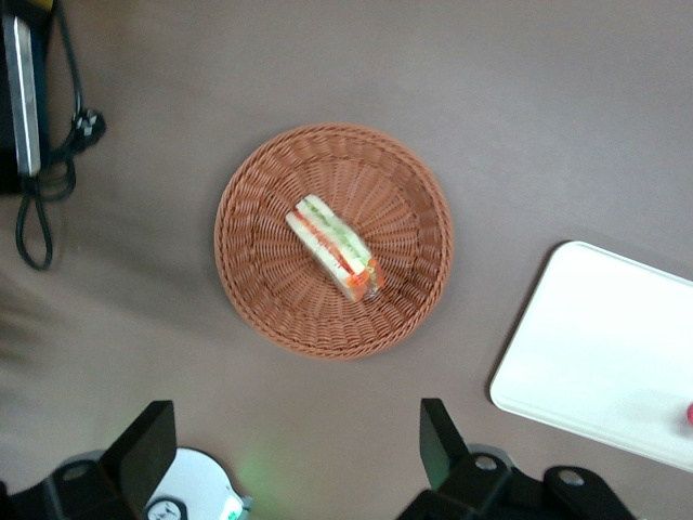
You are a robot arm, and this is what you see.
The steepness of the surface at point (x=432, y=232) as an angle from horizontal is 60°.
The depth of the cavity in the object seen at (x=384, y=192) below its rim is 4 cm.
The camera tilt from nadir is 12°.
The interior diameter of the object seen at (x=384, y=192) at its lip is 27 cm.
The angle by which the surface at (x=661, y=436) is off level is 1°.
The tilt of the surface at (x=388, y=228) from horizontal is 3°.
